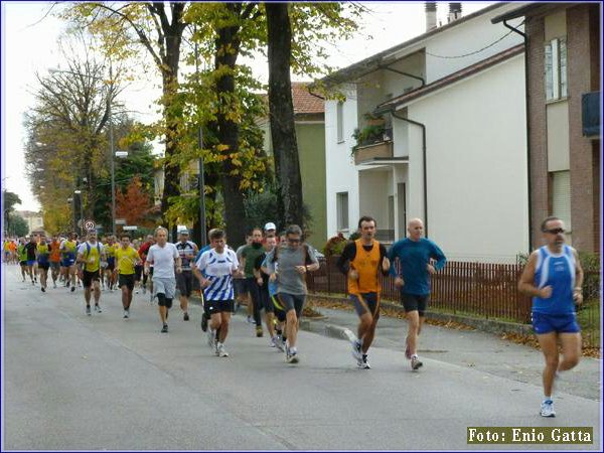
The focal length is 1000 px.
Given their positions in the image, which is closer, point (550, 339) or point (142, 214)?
point (550, 339)

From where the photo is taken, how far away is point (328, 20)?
2270cm

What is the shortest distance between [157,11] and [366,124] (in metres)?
10.7

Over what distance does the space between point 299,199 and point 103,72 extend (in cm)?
3337

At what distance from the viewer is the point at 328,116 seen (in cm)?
4119

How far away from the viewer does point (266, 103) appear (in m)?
27.2

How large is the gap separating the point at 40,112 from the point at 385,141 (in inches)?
1013

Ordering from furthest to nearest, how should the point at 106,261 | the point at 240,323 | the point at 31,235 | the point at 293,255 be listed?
the point at 31,235, the point at 106,261, the point at 240,323, the point at 293,255

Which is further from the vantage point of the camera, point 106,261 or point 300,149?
point 300,149

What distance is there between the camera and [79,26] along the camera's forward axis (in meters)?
29.1

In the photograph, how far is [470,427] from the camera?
842 cm

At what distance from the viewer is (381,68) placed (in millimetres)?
34781

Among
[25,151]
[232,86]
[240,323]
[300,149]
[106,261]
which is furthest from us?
[25,151]

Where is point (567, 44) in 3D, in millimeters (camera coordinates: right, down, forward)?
(6055, -4148, 22719)

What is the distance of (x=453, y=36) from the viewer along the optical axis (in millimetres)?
32094

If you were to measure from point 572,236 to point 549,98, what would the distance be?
11.3 feet

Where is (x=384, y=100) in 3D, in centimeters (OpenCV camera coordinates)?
(305, -470, 3700)

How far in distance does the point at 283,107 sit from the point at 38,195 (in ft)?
203

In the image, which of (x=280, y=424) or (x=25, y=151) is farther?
(x=25, y=151)

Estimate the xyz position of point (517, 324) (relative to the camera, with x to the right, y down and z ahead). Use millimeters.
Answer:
(3432, 1560, 15820)

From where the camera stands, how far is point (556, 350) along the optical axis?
8898mm

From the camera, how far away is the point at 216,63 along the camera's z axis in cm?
2614

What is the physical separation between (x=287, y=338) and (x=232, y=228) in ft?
47.1
